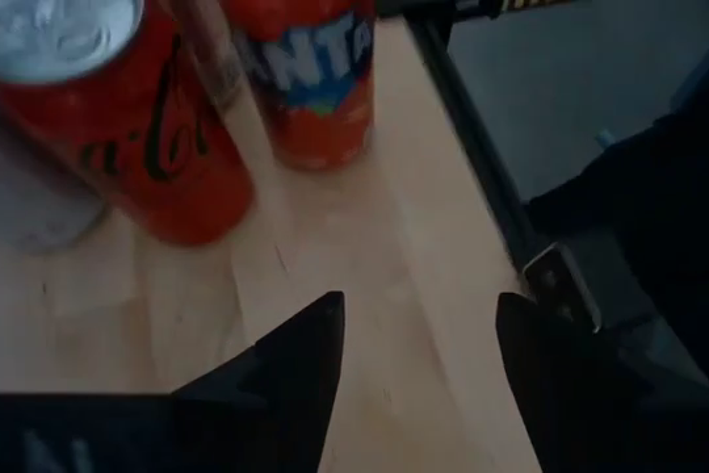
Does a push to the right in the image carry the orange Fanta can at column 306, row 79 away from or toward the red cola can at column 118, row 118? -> away from
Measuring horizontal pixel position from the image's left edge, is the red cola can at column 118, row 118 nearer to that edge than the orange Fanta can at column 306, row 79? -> yes
